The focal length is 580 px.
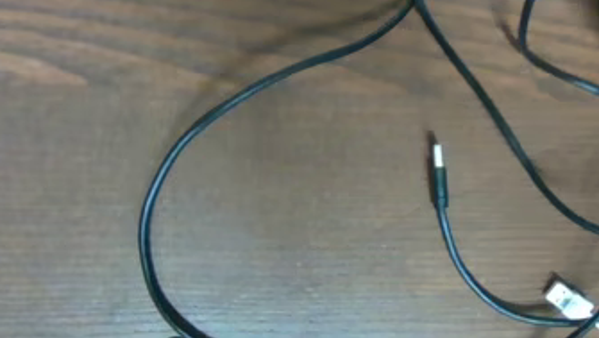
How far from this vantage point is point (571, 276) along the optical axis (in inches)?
12.31

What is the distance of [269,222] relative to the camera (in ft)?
1.01

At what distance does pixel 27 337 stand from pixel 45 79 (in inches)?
4.80

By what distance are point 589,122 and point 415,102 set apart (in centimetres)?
10.8

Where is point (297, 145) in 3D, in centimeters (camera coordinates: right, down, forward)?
(0.0, -1.2, 31.2)

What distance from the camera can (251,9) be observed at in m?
0.32

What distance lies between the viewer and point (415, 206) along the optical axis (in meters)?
0.31

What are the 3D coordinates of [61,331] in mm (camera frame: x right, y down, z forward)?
(-109, 76, 297)

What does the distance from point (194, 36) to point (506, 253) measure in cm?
20.5

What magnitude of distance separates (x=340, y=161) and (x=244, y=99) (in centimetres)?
5.9

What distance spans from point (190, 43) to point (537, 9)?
19.9 centimetres

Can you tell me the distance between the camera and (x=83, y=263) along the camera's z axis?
0.987ft

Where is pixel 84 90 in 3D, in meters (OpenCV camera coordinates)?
(-0.103, -0.039, 0.309)

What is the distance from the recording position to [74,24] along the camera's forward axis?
1.023 ft

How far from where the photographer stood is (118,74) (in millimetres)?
310

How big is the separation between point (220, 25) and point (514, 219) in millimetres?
191

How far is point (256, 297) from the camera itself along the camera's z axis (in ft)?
0.99

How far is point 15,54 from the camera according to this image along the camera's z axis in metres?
0.31
